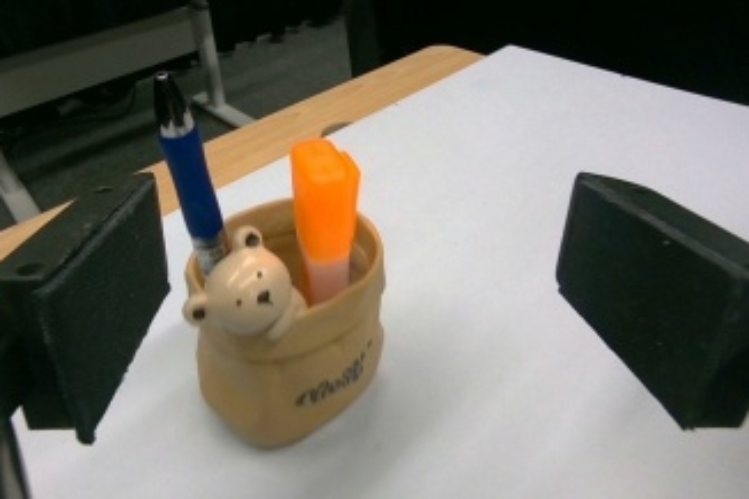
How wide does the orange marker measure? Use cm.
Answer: Something like 1.9 centimeters.
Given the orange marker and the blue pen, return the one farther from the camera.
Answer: The orange marker, it's more distant.
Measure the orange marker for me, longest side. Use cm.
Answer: 5.7 centimeters, roughly.
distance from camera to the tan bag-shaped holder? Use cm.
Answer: Looks like 18.7 centimeters.
